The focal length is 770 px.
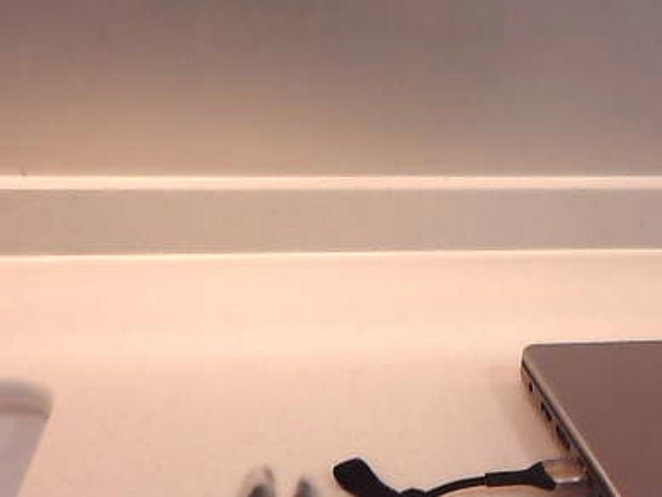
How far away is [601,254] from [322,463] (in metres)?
0.313

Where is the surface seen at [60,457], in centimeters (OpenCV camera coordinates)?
(-11.5, 8.8, 33.9)

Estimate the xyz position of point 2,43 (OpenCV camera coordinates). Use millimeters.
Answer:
(-204, -128, 482)

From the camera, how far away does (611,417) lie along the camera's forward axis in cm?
33.8

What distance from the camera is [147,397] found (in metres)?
0.382

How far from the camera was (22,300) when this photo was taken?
473mm

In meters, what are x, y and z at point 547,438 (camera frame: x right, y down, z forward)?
(0.099, 0.087, 0.358)

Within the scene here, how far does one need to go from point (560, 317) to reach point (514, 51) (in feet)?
0.594

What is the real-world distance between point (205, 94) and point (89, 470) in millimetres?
261

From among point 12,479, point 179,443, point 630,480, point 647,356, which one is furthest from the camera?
point 647,356

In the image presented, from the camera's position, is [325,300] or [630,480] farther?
[325,300]

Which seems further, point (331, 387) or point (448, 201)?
point (448, 201)

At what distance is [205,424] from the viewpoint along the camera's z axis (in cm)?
36.2

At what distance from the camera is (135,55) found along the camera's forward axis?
1.613 ft

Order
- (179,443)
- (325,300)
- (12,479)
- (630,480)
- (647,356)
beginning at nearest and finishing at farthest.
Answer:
(630,480) < (12,479) < (179,443) < (647,356) < (325,300)

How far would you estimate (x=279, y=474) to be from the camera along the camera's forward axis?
1.088 feet

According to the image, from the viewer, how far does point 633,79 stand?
1.737 ft

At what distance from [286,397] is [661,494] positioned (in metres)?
0.173

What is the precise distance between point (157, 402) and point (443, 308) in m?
0.183

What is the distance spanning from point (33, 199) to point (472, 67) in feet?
0.995

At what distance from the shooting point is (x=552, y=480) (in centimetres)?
31.2

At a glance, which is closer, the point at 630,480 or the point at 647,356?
the point at 630,480

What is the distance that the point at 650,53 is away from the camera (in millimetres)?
523
